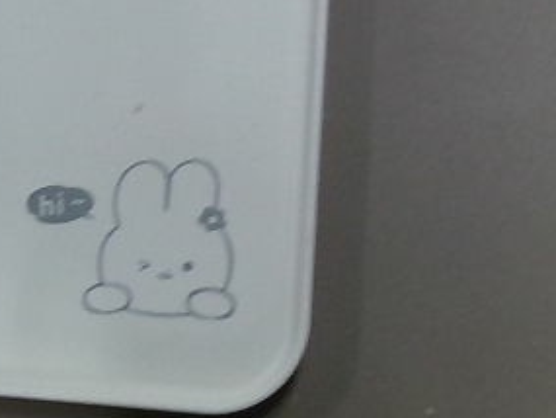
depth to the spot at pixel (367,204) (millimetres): 344
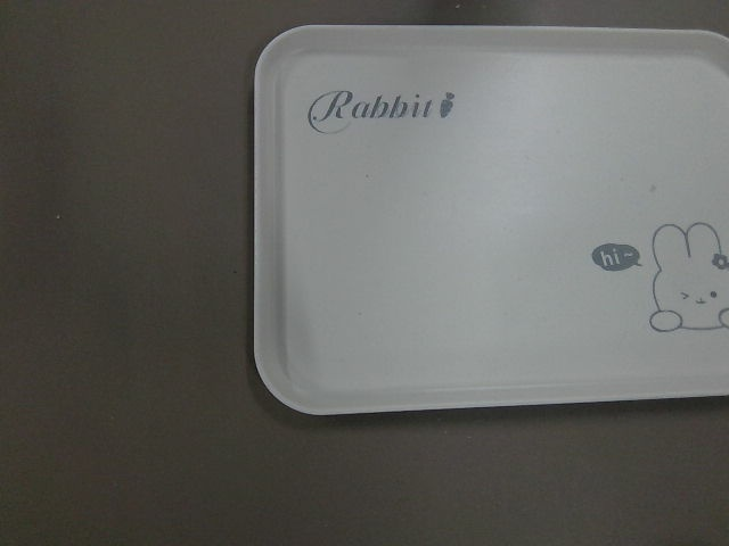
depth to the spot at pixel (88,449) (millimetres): 263
